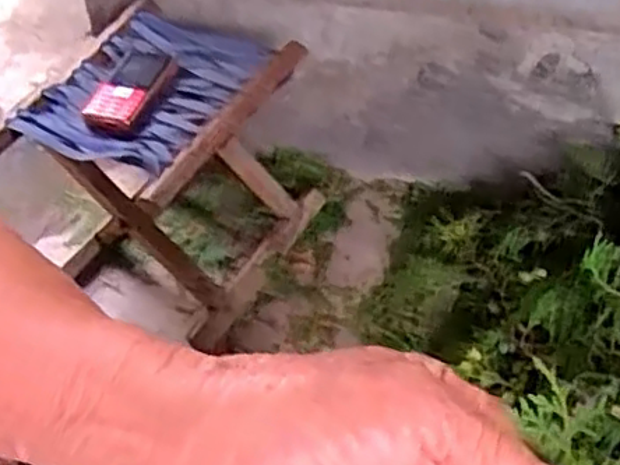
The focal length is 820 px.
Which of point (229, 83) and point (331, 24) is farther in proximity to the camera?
point (331, 24)

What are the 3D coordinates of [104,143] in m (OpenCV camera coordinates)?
(-0.199, -0.086, 0.797)

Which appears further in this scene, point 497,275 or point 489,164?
point 489,164

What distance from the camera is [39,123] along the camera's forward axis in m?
0.814

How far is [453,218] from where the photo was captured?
0.990 metres

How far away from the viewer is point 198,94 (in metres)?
0.837

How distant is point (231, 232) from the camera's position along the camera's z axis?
1032mm

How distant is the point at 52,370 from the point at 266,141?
856 mm

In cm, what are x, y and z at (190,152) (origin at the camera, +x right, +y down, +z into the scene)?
(-11.1, -7.4, 76.7)

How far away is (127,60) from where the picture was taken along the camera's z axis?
878 millimetres

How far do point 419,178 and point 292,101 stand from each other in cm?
19.2

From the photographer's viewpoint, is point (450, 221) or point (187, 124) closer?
point (187, 124)

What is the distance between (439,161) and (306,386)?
80.2cm

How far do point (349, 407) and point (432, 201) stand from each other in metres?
0.789

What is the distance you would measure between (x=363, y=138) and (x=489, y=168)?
16.4 centimetres

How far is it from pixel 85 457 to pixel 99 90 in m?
0.612

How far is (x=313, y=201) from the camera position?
1020mm

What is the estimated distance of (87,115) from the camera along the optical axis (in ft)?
2.685

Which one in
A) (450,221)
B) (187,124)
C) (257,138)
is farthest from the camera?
(257,138)

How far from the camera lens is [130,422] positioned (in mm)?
269

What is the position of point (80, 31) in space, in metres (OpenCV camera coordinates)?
(-0.362, -0.317, 1.299)

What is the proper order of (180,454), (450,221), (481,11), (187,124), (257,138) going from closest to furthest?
(180,454), (187,124), (481,11), (450,221), (257,138)

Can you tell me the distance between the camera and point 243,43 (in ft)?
2.883
